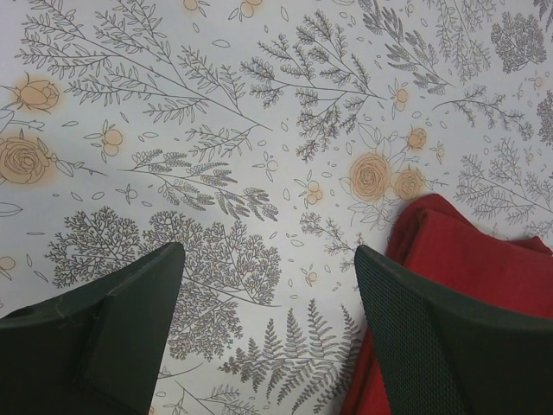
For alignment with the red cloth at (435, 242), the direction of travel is right.
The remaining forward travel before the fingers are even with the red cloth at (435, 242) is 75 millimetres.
